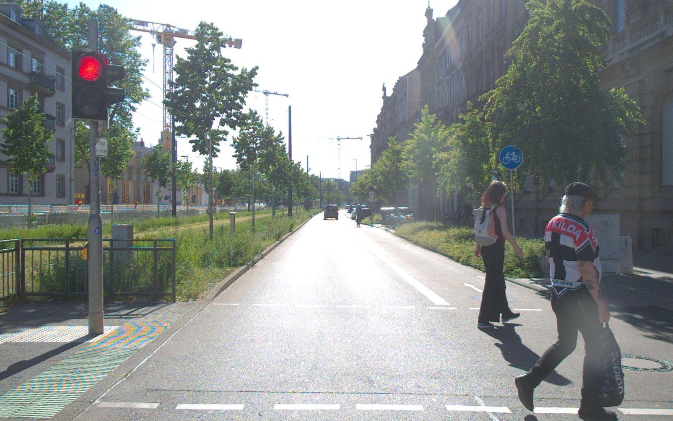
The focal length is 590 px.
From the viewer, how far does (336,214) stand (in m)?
74.0

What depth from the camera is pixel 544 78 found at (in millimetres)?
15124

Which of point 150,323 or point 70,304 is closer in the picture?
point 150,323

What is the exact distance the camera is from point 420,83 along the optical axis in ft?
232

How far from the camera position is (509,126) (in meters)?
15.9

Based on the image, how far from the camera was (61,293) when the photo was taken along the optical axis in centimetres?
943

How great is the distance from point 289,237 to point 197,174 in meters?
29.7

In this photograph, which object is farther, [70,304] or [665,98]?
[665,98]

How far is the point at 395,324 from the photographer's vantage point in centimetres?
801

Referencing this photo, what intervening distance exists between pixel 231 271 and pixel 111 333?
5793mm

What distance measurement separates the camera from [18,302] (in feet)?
30.1

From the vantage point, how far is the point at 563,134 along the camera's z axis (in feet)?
47.4

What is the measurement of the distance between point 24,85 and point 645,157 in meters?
46.3

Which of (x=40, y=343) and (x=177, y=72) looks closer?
(x=40, y=343)

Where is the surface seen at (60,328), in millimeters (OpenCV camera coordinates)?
(-3403, 1390, 7297)

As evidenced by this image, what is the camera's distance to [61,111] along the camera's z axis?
2182 inches

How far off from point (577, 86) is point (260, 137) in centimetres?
1406

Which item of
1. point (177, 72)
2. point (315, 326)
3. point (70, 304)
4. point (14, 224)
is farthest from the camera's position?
point (14, 224)

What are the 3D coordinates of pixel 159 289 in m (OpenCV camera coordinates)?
(-2.88, 1.22, 9.64)

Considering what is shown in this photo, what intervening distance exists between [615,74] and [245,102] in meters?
13.9

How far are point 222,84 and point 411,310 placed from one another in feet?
30.5

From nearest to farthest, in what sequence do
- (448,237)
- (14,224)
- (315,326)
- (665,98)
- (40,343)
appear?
(40,343) < (315,326) < (665,98) < (448,237) < (14,224)

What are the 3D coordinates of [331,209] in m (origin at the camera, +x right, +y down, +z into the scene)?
(-0.64, -0.15, 74.02)
